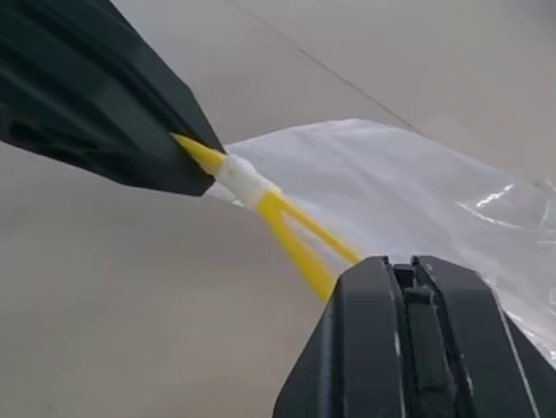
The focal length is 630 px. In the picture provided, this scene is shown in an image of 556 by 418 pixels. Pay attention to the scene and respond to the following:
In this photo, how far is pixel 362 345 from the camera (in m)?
0.067

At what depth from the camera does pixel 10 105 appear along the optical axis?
4.66 inches

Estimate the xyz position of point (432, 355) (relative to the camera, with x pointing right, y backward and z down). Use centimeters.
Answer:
(1.7, -6.6, 1.6)

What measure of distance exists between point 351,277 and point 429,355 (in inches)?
0.67

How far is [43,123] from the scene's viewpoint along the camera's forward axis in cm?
12.0

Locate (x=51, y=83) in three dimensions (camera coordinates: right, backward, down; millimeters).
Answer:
(-41, -119, -23)

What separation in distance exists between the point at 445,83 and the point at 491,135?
4.8cm

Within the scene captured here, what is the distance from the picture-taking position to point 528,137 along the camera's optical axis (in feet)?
1.000

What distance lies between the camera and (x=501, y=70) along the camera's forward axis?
355 millimetres

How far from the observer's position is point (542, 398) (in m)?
0.061

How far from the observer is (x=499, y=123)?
310mm

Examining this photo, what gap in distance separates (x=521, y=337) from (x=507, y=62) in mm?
330

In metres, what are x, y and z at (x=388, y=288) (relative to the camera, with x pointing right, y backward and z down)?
(0.014, -0.076, 0.010)

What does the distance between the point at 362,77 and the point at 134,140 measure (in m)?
0.221

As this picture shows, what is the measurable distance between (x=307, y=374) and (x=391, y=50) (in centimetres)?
31.0

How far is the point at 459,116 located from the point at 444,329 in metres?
0.257

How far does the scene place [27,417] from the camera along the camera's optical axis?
0.167 metres

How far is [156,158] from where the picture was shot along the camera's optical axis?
12.8cm
